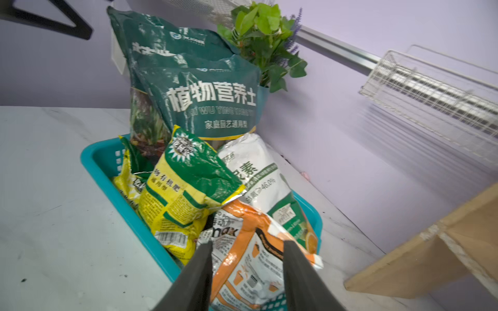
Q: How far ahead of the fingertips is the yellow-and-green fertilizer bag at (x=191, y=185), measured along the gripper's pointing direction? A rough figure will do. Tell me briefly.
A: Still 0.09 m.
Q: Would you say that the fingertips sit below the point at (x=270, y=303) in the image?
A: No.
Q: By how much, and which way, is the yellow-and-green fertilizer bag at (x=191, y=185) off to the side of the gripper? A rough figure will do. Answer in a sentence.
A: It's 0.06 m to the left.
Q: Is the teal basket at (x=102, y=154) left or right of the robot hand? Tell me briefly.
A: Going by the photo, left.
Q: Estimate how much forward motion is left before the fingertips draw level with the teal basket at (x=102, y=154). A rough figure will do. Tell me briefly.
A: Roughly 0.17 m.
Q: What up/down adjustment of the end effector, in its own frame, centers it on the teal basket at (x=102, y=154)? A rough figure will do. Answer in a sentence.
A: Go 0.04 m down.
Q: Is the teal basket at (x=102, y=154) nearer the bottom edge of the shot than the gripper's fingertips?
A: No.
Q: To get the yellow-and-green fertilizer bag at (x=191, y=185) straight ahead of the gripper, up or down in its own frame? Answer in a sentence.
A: You'd move down.
